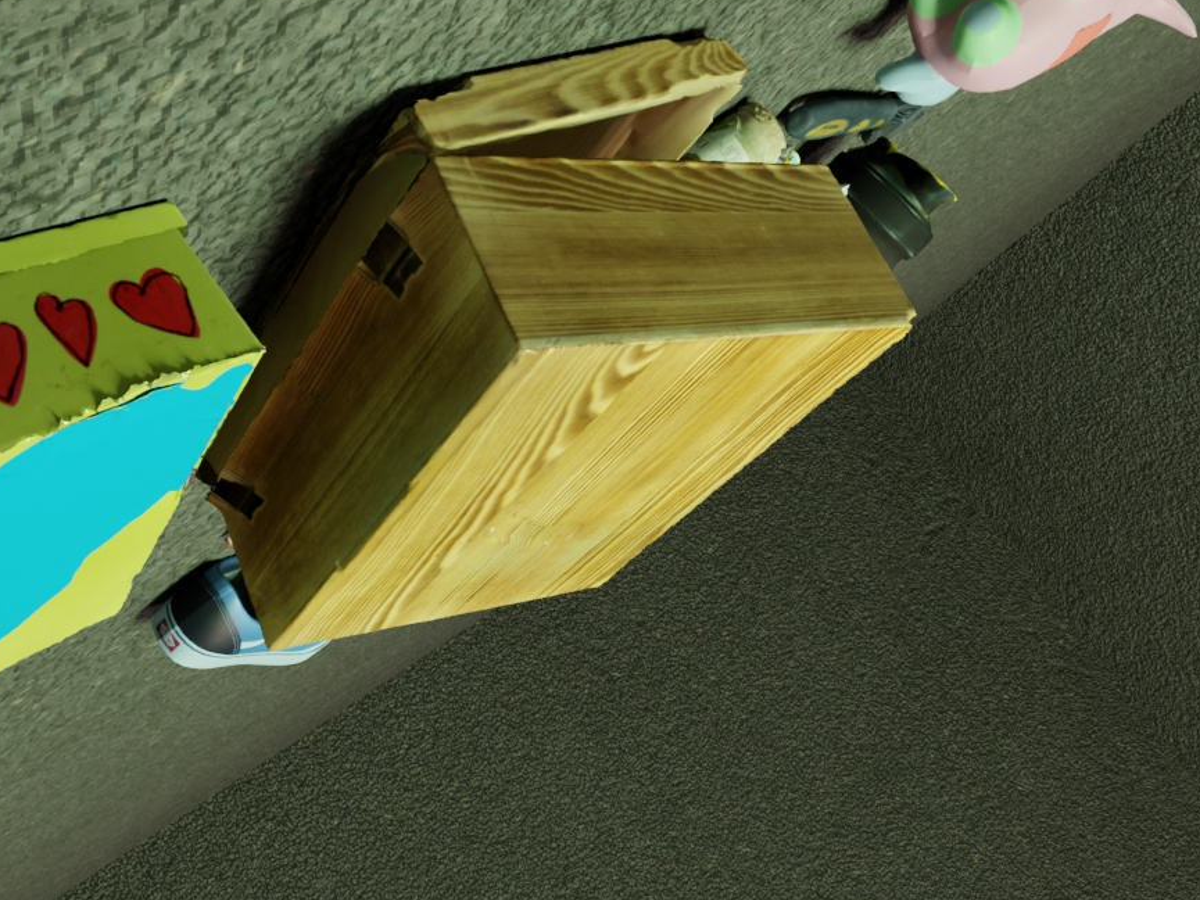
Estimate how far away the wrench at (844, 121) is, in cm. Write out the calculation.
Edges: (780, 116), (922, 114)
Actual span across the line of sight ≈ 10.4 cm
Span in pixels = √((922 − 780)² + (116 − 114)²) = 142 px
Focal length ≈ 1270 px
Depth = focal length × actual span / span in pixels = 1270 × 10.4 / 142 = 93.0 cm
